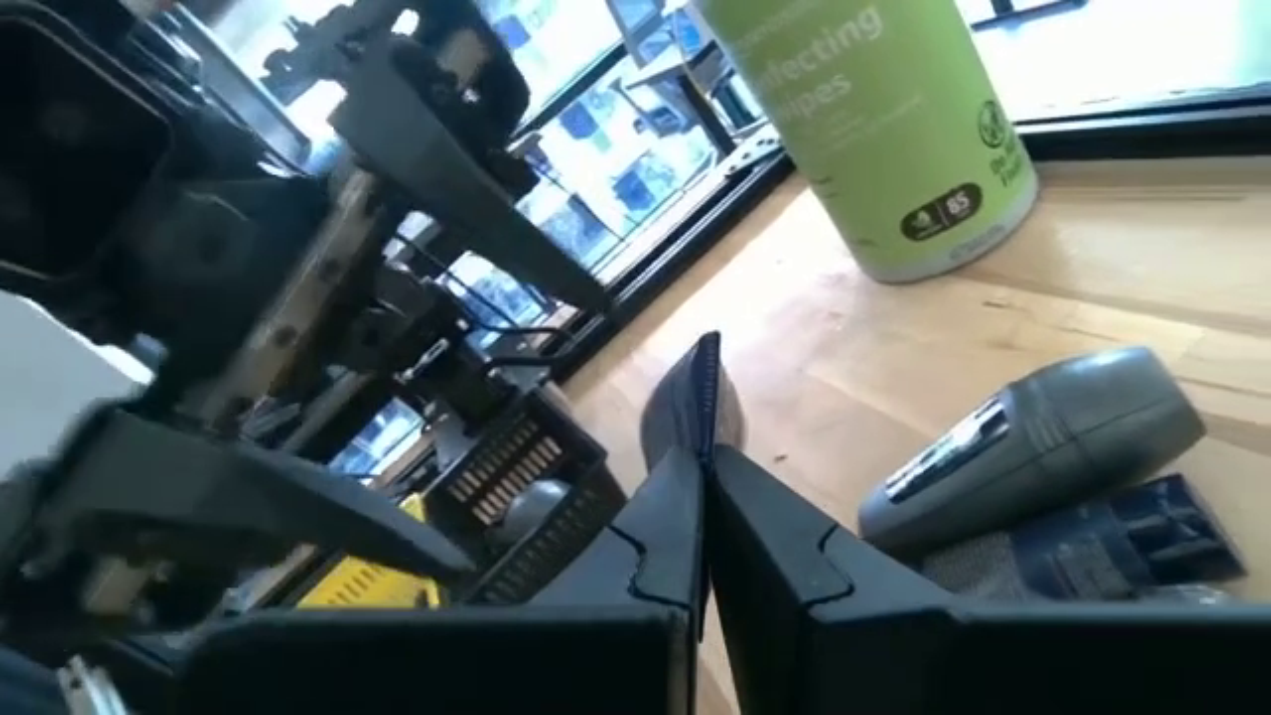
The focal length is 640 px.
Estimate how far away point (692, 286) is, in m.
0.56
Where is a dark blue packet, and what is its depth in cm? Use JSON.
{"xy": [1093, 537], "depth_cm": 17.7}
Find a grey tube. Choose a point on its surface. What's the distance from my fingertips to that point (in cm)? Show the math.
Where the fingertips would meet: at (710, 467), depth ≈ 10.9 cm
Grey tube: at (1033, 447), depth ≈ 19.4 cm
Ahead = object depth - fingertip depth = 19.4 - 10.9 = 8.5 cm
Right of the fingertips ≈ 10.7 cm
Down from the fingertips ≈ 0.9 cm
Distance = sqrt(ahead^2 + right^2 + down^2) = sqrt(8.5^2 + 10.7^2 + 0.9^2) = 13.7 cm
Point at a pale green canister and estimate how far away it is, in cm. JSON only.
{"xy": [876, 120], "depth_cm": 30.5}
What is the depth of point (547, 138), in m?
3.30
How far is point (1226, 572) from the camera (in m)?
0.16
